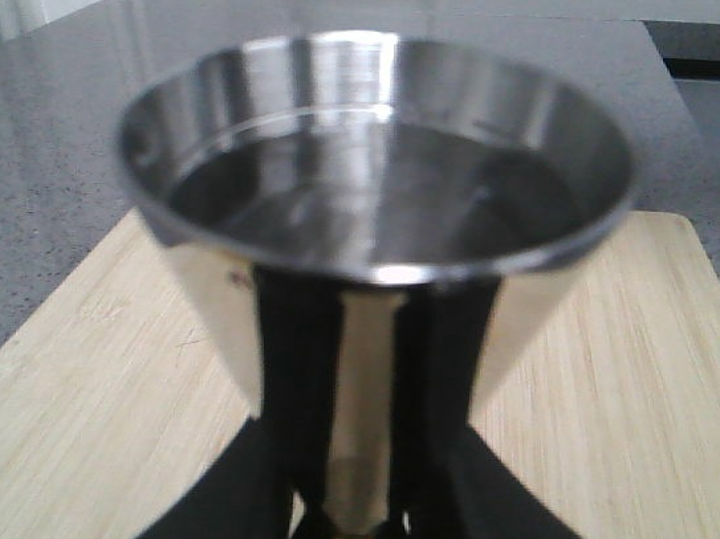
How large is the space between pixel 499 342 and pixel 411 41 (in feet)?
0.163

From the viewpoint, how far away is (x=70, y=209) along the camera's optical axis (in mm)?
376

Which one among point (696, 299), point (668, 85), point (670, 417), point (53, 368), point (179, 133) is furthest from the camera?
point (668, 85)

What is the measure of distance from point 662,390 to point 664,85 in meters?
0.386

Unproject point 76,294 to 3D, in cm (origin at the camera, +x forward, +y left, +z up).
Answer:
(27.8, 12.0, -1.1)

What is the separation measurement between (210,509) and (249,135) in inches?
1.94

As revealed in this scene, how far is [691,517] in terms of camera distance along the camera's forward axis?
0.622ft

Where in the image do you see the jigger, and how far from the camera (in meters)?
[379,192], 0.098 meters

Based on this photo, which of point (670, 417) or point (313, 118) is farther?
point (670, 417)

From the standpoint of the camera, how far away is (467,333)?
0.058 meters

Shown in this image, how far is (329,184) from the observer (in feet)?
0.319

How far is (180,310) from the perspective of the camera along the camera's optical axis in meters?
0.269

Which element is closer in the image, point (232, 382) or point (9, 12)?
point (232, 382)

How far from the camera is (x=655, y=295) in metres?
0.272

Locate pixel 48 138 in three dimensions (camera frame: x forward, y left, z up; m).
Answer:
(0.459, 0.219, 0.092)

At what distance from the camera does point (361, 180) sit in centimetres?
9.8

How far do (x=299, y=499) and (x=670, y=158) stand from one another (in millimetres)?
401

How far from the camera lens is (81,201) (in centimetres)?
38.3
